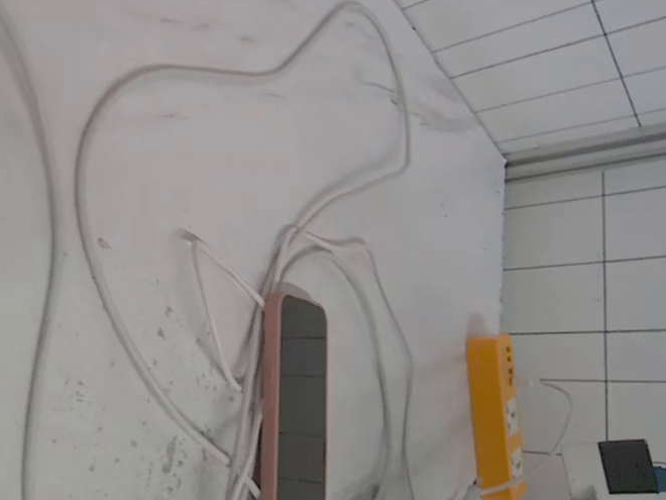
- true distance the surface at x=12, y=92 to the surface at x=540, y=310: 764 millimeters
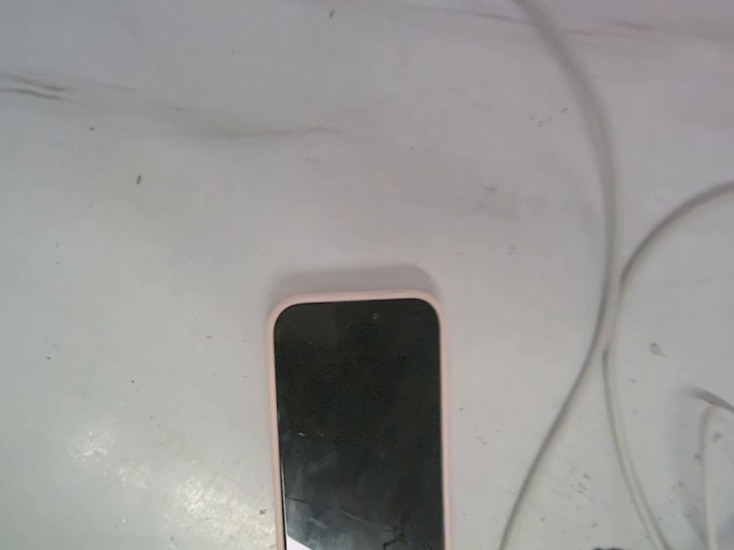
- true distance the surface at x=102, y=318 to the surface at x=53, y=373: 29 millimeters
